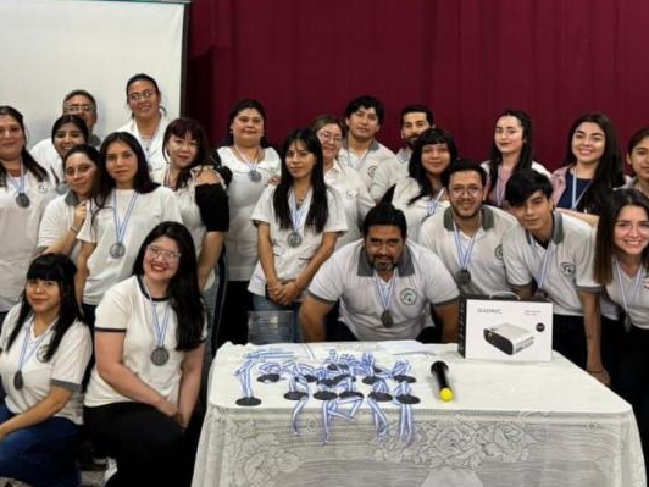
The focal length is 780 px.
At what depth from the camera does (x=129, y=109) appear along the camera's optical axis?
155 inches

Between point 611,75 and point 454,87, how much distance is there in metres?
0.95

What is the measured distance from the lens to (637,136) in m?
3.16

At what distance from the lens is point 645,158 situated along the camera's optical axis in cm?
309

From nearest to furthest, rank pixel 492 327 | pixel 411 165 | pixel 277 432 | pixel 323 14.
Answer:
pixel 277 432 < pixel 492 327 < pixel 411 165 < pixel 323 14

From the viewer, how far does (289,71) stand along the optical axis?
4595 millimetres

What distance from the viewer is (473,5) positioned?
15.3ft

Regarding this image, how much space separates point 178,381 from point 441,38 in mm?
2914

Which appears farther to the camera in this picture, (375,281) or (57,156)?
(57,156)

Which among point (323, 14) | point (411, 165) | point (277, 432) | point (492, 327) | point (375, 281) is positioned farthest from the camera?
point (323, 14)

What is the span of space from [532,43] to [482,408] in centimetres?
333

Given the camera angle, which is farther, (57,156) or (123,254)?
(57,156)

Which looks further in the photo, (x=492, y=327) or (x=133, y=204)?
(x=133, y=204)

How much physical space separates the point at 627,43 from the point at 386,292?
9.44ft

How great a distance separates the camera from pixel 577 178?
336cm

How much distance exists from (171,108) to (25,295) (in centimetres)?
175

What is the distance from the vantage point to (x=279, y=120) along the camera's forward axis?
15.2 ft

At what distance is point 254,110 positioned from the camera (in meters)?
3.36

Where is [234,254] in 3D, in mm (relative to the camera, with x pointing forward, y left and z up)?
(3389, 390, -47)

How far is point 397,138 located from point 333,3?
883 mm

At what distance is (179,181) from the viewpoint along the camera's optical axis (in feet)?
10.2

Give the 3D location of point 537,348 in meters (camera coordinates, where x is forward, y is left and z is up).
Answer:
(2.34, -0.62, -0.31)

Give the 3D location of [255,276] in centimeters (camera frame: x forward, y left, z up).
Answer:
(319, 28, -13)
